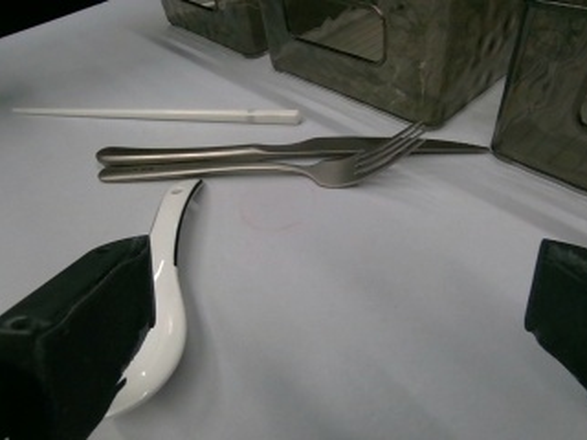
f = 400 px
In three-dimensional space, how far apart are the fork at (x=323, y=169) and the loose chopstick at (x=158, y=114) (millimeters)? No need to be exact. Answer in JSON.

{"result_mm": 142}

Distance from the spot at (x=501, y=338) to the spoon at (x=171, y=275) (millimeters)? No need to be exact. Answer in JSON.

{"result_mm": 130}

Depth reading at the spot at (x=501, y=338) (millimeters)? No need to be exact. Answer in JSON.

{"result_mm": 140}

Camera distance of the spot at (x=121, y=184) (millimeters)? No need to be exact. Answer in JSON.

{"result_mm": 240}

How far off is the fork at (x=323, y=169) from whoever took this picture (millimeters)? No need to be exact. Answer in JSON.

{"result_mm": 213}

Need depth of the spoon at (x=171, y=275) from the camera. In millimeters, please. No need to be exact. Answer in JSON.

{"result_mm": 169}

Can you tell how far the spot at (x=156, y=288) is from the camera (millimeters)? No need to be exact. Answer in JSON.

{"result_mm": 166}

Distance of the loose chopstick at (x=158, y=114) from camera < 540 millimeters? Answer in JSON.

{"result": true}

